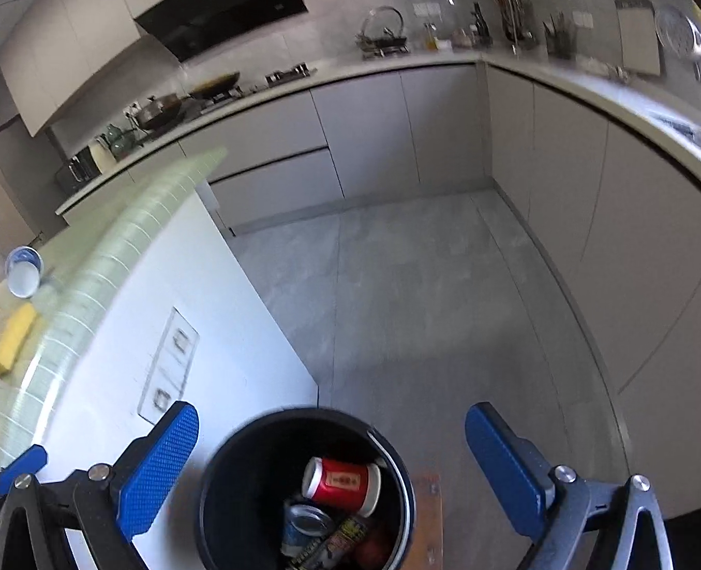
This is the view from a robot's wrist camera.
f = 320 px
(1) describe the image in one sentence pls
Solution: A gripper with blue finger pads is over a black bin holding a red cup and other discarded items, in a kitchen with light cabinets, a grey floor and a tiled counter on the left.
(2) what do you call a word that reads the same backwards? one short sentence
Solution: It's called a palindrome.
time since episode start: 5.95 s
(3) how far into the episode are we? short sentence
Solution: We're 5.95 s into the episode.
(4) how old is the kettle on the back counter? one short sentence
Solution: Can't tell the kettle's age from a photo.
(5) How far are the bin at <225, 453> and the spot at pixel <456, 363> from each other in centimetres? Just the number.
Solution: 87.5
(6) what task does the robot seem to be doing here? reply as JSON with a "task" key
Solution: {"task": "clearing items off the counter into the trash bin"}
